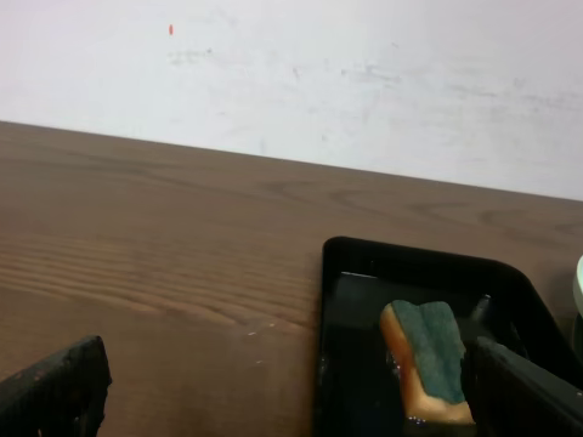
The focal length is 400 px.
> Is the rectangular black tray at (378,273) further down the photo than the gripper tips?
no
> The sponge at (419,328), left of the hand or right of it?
right
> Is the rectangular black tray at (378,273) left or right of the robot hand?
right
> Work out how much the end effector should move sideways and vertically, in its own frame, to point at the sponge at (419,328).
10.0 cm right / 12.9 cm down
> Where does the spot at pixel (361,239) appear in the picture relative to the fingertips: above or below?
above
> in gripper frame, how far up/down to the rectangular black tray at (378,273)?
14.2 cm down
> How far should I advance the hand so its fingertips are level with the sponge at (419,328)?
15.7 cm
